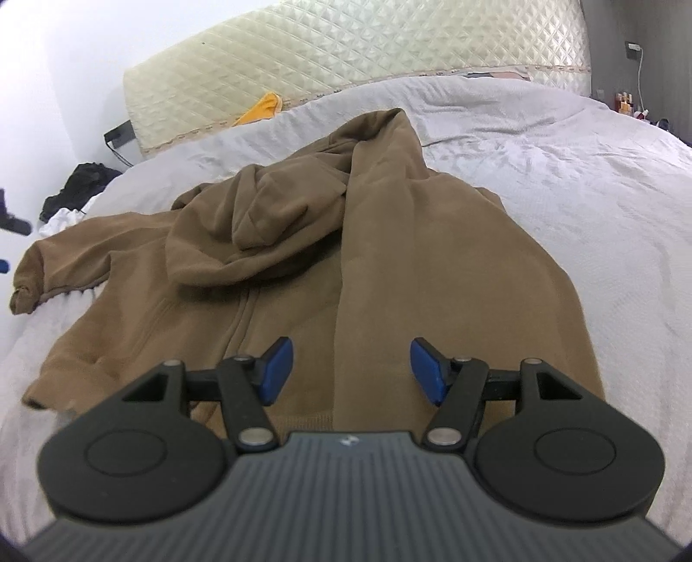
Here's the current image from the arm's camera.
Locate the cream quilted headboard and estimate the distance from the camera (mm).
=> (346, 52), 896 mm
Where in the image do you see the grey bed cover, and how far from the camera (in mm)?
=> (562, 172), 455 mm
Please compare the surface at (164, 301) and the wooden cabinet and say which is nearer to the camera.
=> I'd need a view that shows the wooden cabinet, and this one doesn't.
Say the depth of the surface at (543, 381).
=> Around 79 mm.
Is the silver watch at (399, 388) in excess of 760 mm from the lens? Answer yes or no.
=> I don't see the silver watch anywhere in the frame.
